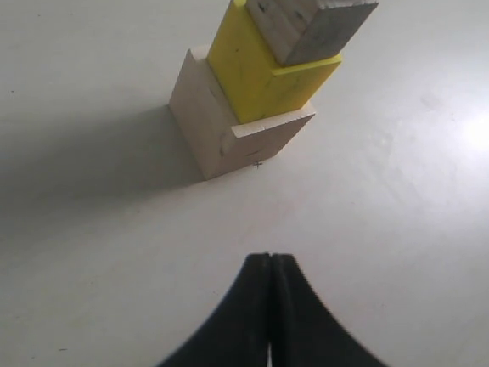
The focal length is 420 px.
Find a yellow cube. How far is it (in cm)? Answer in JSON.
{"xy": [261, 88], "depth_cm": 27.2}
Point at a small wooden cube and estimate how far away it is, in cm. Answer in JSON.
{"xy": [225, 146], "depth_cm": 31.4}
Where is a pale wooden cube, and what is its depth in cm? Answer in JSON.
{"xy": [306, 25], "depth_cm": 23.1}
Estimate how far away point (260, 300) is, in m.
0.09
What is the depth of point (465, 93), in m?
0.57
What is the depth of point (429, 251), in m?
0.44
